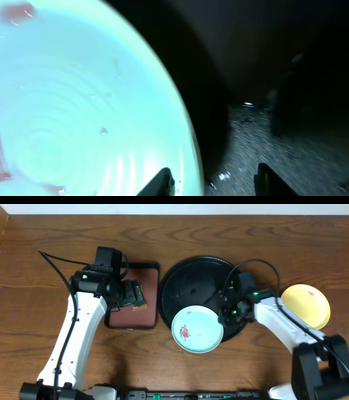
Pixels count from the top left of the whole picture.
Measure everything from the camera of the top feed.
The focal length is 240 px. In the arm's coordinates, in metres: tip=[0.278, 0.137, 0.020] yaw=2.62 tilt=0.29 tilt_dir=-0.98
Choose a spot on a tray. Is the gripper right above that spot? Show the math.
Tray: at (326, 150)
Spot straight below the gripper: (221, 153)
Error right in the image ~ 0.048 m
Error up in the image ~ 0.009 m
Image right, in the arm's axes = (cos(yaw), sin(yaw)) = (cos(2.62), sin(2.62)) = (-0.867, 0.498)
Image up, in the arm's axes = (-sin(yaw), cos(yaw)) = (-0.498, -0.867)
Move = error right * image right + error up * image up = 0.048 * (-0.867, 0.498) + 0.009 * (-0.498, -0.867) = (-0.046, 0.016) m
Target = tip + move = (0.278, 0.137) + (-0.046, 0.016) = (0.232, 0.153) m
Distance to move = sqrt((-0.046)**2 + 0.016**2) = 0.049 m
Lined up (within 0.02 m)? 0.049 >= 0.02, so no
